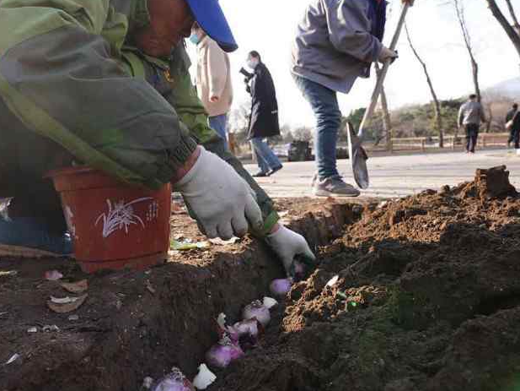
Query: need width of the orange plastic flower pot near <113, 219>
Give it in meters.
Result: Roughly 0.178 meters.
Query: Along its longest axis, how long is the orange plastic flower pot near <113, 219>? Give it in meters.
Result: Roughly 0.257 meters.
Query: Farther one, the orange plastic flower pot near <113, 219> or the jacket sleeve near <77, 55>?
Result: The orange plastic flower pot.
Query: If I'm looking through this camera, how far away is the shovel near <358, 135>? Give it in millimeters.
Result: Roughly 2884 millimeters.
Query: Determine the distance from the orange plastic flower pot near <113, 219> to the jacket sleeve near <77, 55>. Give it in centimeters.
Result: Roughly 33.0 centimeters.
